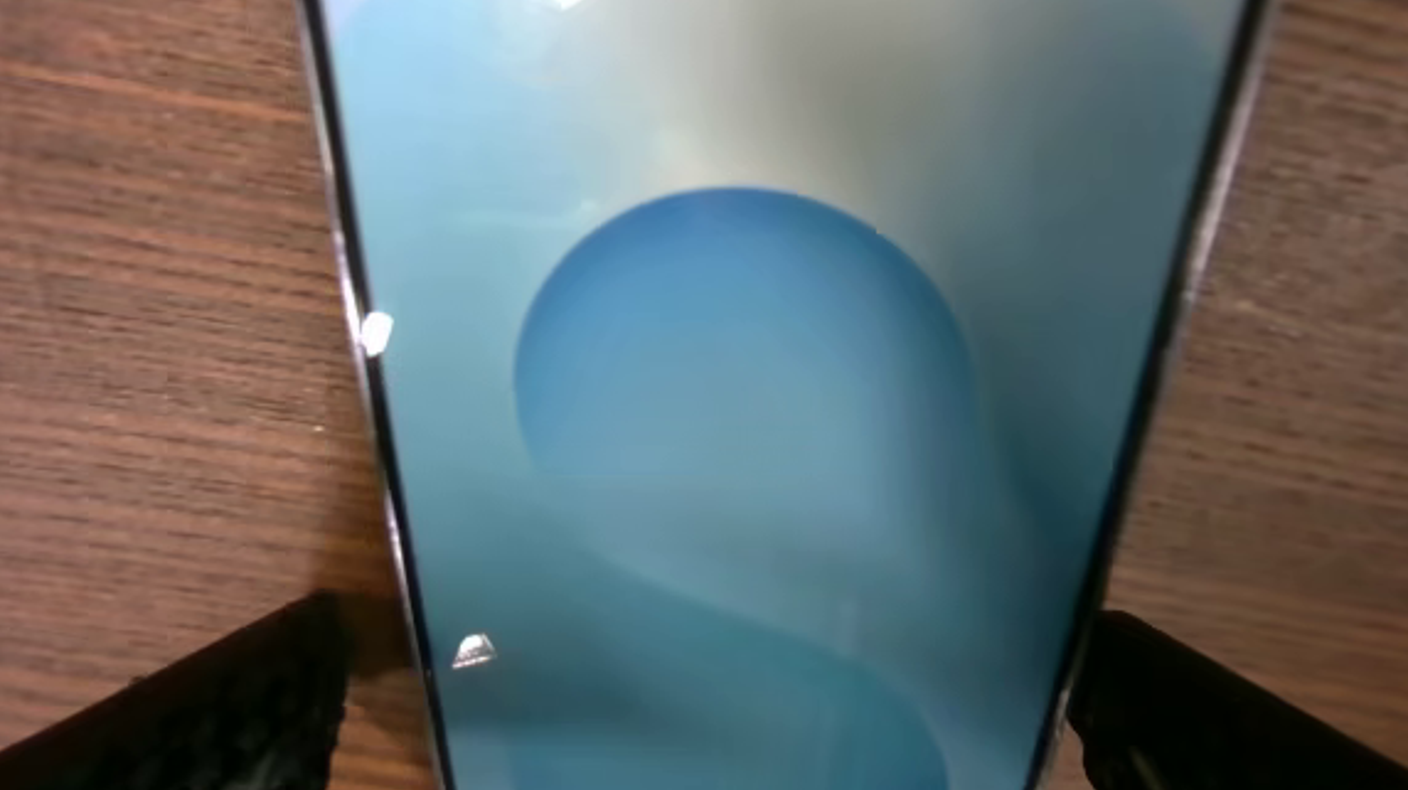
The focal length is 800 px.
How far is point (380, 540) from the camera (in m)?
0.091
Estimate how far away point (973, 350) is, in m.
0.078
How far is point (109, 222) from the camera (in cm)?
7.5
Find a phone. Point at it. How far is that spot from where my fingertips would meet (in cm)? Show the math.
Where the fingertips would meet: pixel (711, 647), depth: about 9.5 cm
Phone: pixel (776, 168), depth: about 7.0 cm
Forward = object depth - fingertip depth = 7.0 - 9.5 = -2.5 cm
Right of the fingertips: about 0.6 cm
Down from the fingertips: about -5.1 cm
Distance = sqrt(forward^2 + right^2 + down^2) = sqrt((-2.5)^2 + 0.6^2 + (-5.1)^2) = 5.7 cm
